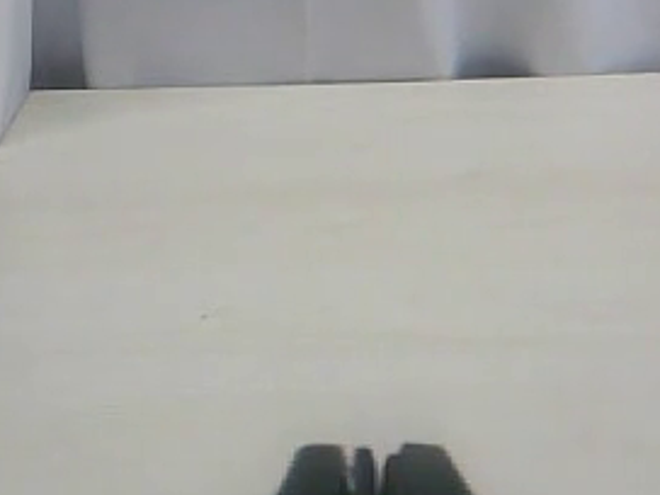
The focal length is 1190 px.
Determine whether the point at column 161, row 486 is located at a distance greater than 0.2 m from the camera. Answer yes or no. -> yes
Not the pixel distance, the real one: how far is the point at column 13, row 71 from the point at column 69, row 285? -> 0.191 m
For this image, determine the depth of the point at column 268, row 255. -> 0.530 m
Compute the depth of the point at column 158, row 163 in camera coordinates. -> 0.615 m
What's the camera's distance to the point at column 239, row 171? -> 0.601 m
